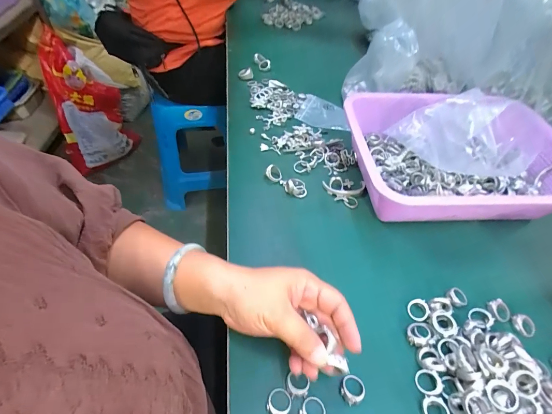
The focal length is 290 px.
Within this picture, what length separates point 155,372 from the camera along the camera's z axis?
183mm

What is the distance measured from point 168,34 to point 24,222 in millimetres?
783

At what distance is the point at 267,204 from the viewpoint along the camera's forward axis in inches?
17.22

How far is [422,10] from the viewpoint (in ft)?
1.62

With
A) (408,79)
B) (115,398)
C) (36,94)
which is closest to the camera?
(115,398)

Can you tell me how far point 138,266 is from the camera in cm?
28.9

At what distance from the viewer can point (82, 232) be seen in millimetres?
248

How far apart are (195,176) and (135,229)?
0.84 metres

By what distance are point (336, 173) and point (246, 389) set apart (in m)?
0.31

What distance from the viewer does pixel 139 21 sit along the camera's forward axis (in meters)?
0.74

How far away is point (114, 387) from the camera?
0.16 meters

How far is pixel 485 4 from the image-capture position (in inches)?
16.24

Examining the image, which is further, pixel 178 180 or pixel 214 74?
pixel 178 180

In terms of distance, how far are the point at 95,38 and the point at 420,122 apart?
1391mm

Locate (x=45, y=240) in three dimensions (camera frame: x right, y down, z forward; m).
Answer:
(-0.140, 0.021, 0.176)

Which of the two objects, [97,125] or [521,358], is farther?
[97,125]

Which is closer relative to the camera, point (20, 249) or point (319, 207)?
point (20, 249)

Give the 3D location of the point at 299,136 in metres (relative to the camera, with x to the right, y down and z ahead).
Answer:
(0.039, -0.121, 0.493)

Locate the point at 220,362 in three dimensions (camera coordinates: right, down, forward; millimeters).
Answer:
(-63, 176, 326)

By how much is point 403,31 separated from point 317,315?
46.1 cm

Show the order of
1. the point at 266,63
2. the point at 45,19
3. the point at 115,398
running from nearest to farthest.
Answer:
1. the point at 115,398
2. the point at 266,63
3. the point at 45,19

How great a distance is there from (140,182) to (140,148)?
0.17 meters

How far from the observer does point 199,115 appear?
38.72 inches
